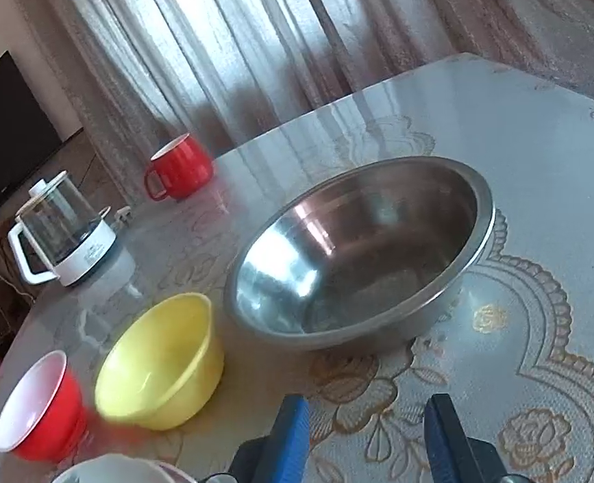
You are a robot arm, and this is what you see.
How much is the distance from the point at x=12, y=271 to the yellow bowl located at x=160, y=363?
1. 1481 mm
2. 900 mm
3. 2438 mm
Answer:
3.
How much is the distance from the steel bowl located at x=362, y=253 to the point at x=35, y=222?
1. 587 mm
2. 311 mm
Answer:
1.
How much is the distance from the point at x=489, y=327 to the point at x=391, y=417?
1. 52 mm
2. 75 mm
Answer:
2.
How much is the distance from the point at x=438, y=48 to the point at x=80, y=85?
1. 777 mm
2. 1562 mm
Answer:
2.
